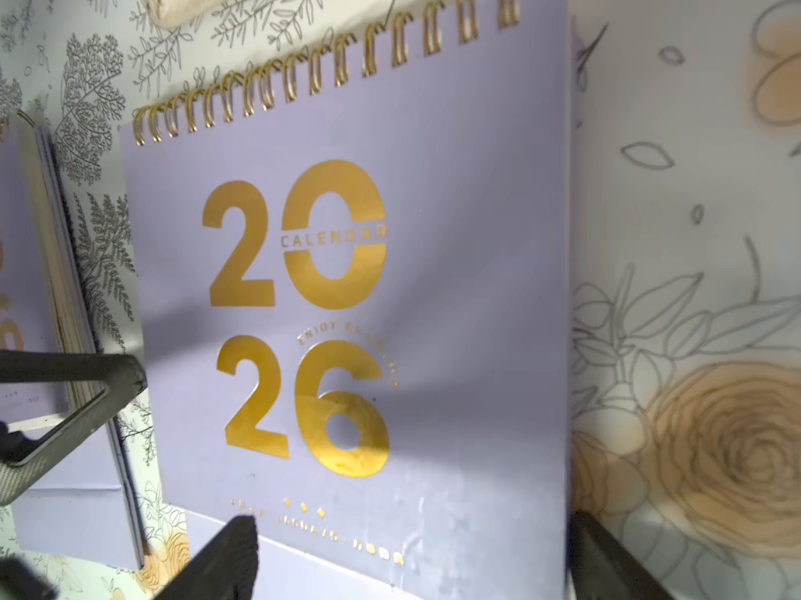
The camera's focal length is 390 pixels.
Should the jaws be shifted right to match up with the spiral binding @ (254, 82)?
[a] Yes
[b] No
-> b
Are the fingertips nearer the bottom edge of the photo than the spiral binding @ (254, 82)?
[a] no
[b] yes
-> b
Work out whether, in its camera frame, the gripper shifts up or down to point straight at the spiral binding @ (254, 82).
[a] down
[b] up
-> b
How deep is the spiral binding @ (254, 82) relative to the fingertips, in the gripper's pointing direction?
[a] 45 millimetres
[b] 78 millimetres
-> b
